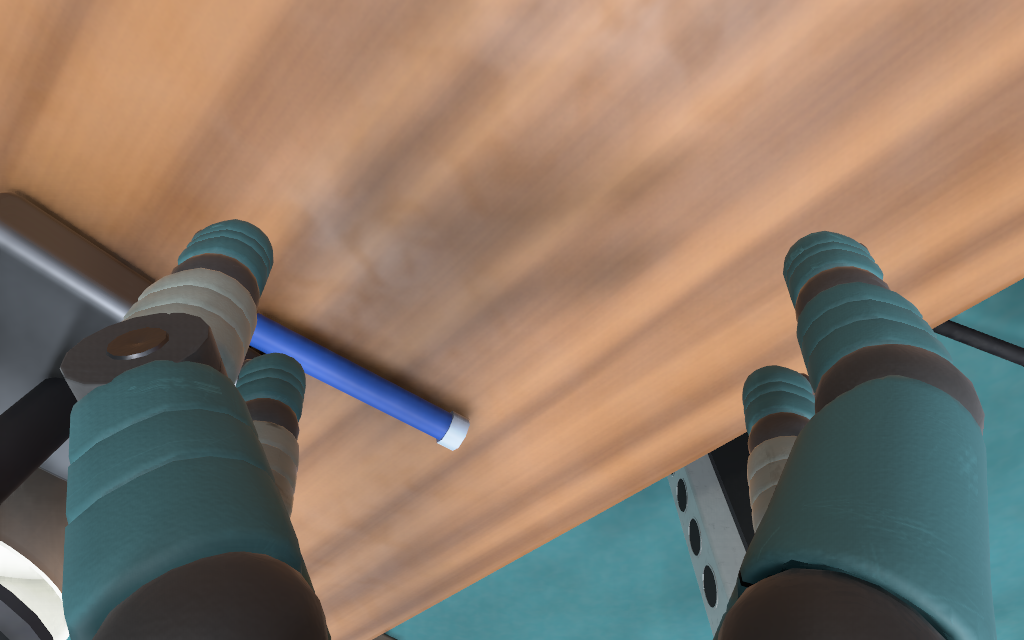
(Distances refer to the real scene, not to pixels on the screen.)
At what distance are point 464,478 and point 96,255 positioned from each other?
0.716 ft

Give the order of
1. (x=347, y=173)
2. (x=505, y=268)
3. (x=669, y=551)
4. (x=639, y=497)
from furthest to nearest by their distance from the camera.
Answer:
(x=669, y=551) > (x=639, y=497) > (x=505, y=268) > (x=347, y=173)

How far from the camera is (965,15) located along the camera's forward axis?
179 mm

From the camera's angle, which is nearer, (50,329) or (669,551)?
(50,329)

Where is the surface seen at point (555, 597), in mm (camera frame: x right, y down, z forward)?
(158, 1011, 1870)

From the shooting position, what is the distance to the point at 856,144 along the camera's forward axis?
20.4cm

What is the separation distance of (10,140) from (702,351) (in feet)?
1.05

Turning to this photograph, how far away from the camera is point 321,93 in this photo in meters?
0.20

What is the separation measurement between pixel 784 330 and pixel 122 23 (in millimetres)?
305

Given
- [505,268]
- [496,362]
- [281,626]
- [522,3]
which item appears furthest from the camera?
[496,362]

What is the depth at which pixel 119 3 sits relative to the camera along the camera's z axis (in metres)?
0.18

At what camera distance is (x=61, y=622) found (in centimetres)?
33.8

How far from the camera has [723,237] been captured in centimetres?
22.6

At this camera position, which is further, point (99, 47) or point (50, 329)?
point (50, 329)

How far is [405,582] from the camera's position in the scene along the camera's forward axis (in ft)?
1.24

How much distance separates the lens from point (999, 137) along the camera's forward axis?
201 millimetres

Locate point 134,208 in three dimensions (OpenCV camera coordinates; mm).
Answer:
(-166, -49, 226)

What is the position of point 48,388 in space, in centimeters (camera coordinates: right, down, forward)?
(-21.4, 3.2, 23.6)

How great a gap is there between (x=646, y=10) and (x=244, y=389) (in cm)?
17.8

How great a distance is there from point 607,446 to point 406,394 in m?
0.12

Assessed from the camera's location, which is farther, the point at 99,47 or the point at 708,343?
the point at 708,343

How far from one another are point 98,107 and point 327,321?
4.83 inches

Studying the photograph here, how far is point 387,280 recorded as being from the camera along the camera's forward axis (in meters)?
0.24
